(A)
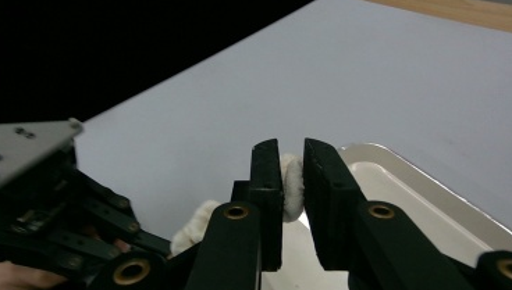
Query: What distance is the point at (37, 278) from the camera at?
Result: 20.6 centimeters
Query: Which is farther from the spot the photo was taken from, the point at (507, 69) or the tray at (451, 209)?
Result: the point at (507, 69)
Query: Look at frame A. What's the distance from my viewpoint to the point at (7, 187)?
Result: 17.3 centimeters
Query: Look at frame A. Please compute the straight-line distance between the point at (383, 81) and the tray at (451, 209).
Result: 17.9 centimeters
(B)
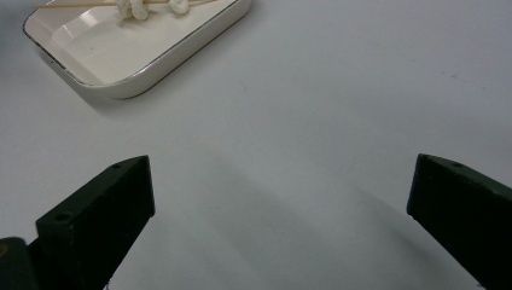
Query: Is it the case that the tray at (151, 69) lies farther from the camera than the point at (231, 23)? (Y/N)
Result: N
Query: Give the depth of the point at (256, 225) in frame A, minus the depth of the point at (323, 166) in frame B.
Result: -5.9 centimeters
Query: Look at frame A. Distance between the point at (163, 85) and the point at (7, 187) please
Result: 35.8 centimeters
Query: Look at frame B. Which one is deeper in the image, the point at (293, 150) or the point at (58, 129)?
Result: the point at (58, 129)
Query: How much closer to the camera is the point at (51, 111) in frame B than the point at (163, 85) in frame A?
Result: 33.4 centimeters
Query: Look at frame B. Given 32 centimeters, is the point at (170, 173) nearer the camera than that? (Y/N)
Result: Y
